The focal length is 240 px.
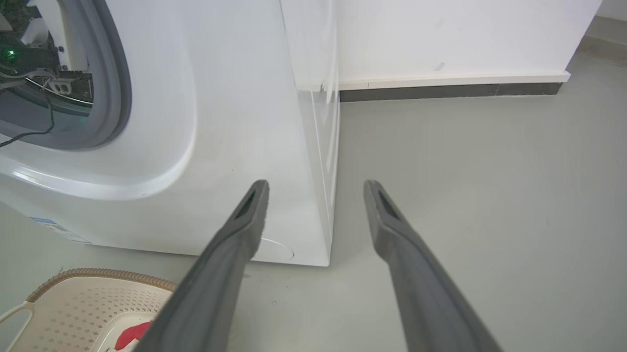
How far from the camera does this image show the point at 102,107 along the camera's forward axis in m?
0.230

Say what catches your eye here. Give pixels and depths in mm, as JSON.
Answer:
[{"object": "white wall", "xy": [441, 39], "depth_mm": 653}]

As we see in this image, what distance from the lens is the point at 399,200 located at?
54.3 cm

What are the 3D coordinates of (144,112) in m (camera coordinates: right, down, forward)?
(-0.164, -0.060, 0.236)

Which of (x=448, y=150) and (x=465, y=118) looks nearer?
(x=448, y=150)

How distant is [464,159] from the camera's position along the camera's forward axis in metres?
0.595

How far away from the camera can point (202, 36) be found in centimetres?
15.3

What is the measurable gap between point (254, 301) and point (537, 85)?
960 mm

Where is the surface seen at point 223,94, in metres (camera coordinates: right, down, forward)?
(-0.067, -0.060, 0.184)

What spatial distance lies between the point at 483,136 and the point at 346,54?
452 mm

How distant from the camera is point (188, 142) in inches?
9.42

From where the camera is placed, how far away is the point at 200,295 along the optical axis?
61 millimetres

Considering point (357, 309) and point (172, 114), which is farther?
point (357, 309)

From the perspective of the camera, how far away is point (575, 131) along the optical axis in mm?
597

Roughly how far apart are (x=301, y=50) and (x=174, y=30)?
92 millimetres

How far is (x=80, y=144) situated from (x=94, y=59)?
149 mm

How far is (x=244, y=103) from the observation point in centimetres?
18.9

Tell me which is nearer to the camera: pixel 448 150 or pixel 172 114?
pixel 172 114
